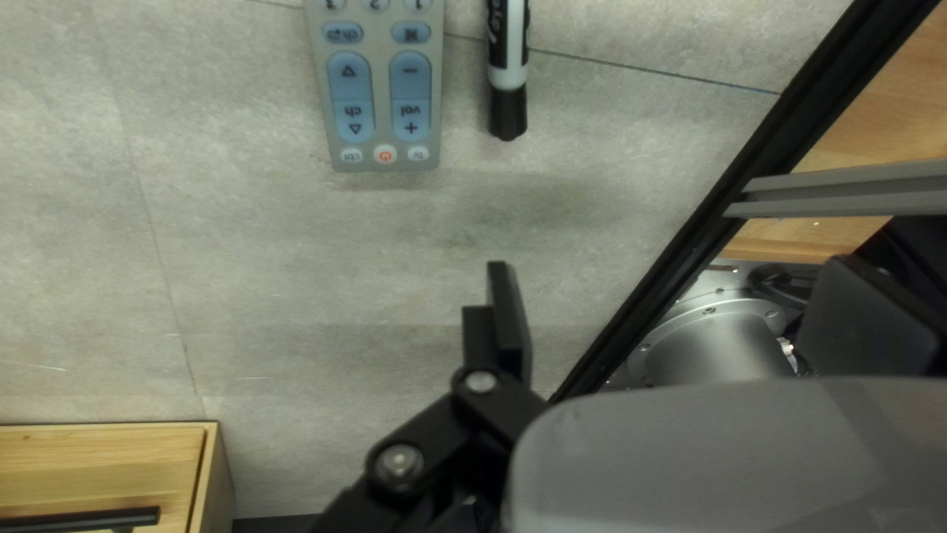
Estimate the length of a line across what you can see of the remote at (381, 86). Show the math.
Physical size ≈ 4.6 cm
Edge pixels: (318, 86), (441, 86)
Size in the image = 441 − 318 = 123 px
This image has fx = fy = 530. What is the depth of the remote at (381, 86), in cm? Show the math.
Distance = focal length × physical size / size in the image = 530 × 4.6 / 123 = 19.8 cm
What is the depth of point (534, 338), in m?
0.40
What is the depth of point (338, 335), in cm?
36.5
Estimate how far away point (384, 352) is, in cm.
38.9
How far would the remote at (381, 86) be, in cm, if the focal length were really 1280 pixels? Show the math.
Distance = focal length × physical size / size in the image = 1280 × 4.6 / 123 = 47.9 cm
